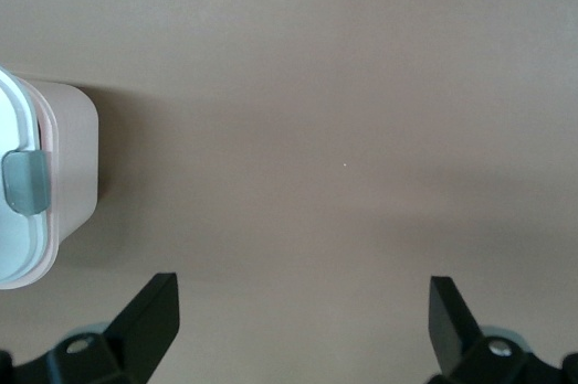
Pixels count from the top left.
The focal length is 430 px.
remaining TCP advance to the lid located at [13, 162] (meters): 0.26
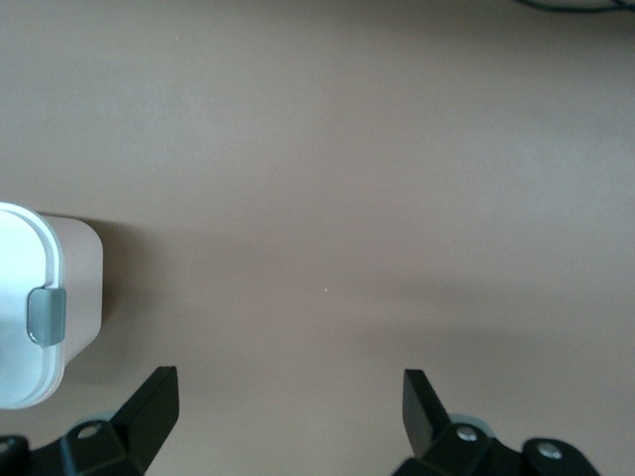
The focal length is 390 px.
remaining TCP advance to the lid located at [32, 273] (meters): 0.26
